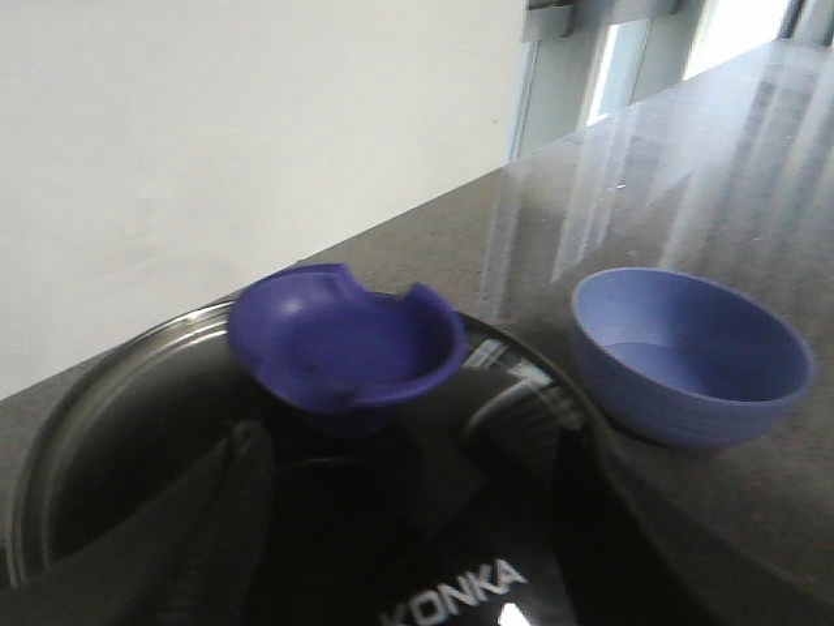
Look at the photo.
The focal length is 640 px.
1. how far from the bowl near (687, 361) are the gripper tips right now
401 mm
